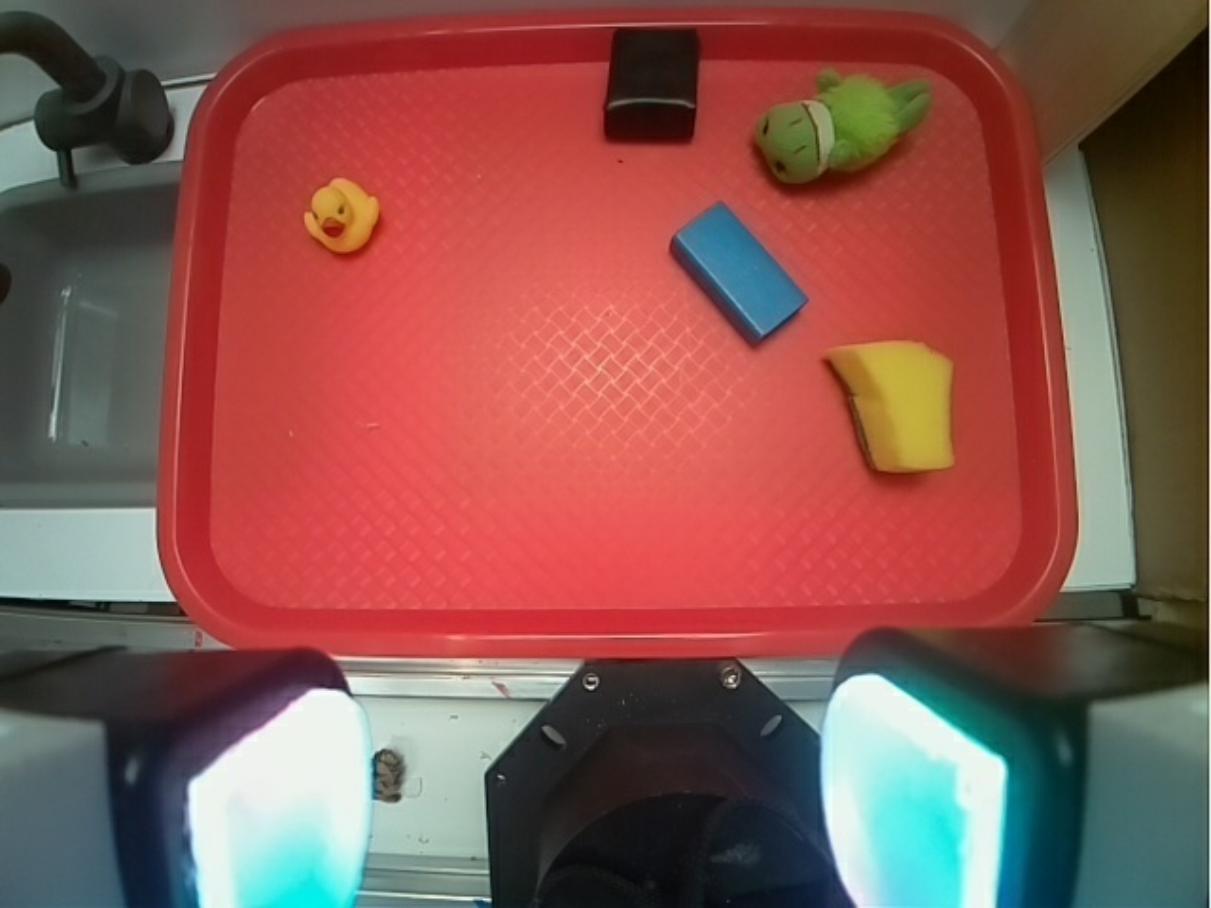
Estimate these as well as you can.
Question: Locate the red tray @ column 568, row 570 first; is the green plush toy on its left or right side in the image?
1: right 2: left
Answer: 1

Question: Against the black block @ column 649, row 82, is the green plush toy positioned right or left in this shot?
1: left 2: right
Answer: 2

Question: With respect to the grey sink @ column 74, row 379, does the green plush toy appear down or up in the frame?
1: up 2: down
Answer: 1

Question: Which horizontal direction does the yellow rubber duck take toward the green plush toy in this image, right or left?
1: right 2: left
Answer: 1

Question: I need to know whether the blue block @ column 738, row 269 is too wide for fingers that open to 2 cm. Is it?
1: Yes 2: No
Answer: 1

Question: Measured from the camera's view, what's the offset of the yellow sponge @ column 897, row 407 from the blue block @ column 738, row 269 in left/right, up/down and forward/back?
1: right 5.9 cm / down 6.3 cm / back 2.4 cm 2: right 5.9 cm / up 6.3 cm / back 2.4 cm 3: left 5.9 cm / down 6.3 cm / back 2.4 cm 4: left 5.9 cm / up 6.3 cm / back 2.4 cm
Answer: 1

